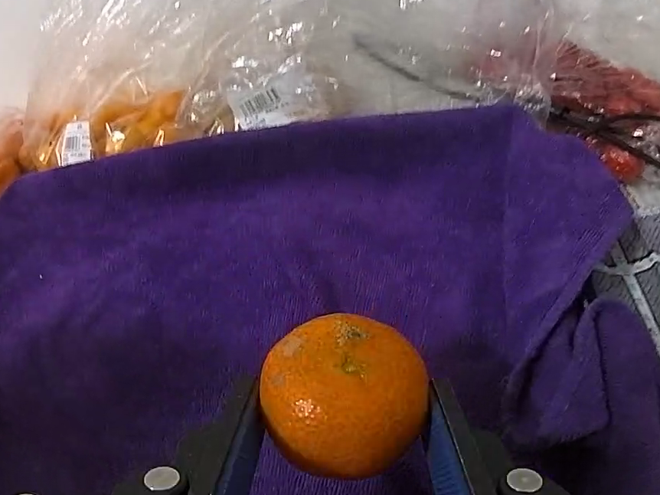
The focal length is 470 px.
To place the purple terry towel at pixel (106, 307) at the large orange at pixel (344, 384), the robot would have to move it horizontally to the right in the image.
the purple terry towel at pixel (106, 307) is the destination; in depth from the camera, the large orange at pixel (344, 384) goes farther
